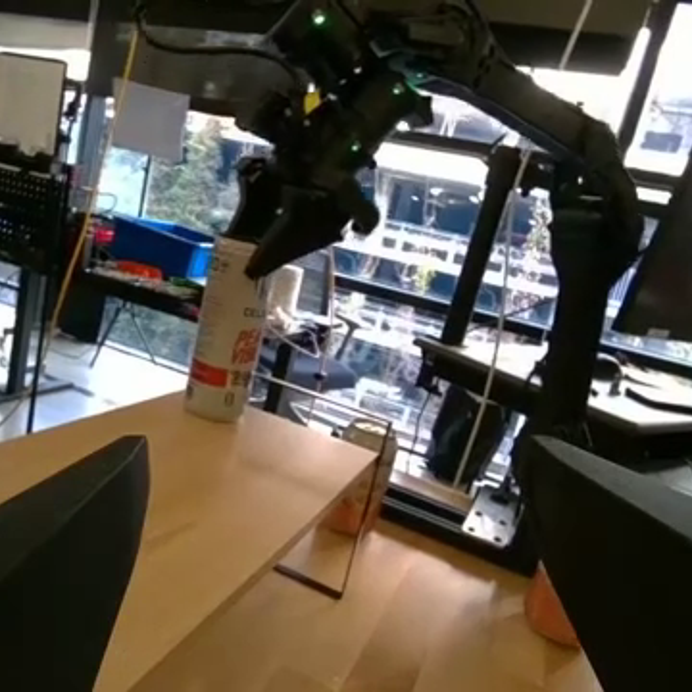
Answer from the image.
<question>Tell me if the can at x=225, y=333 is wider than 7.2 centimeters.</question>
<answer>No</answer>
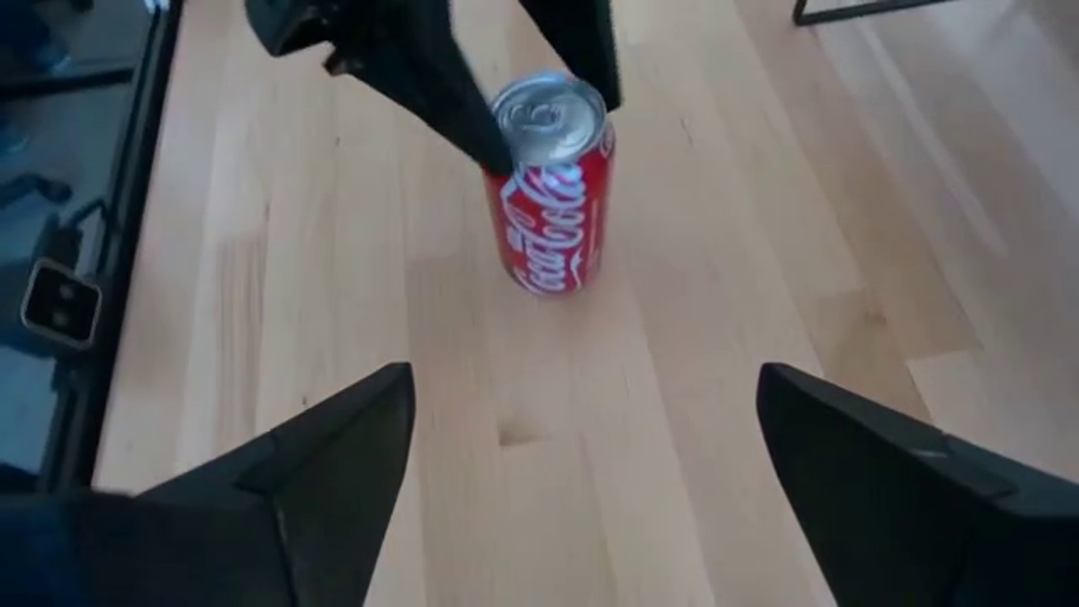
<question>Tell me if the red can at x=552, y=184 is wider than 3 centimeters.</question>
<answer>Yes</answer>
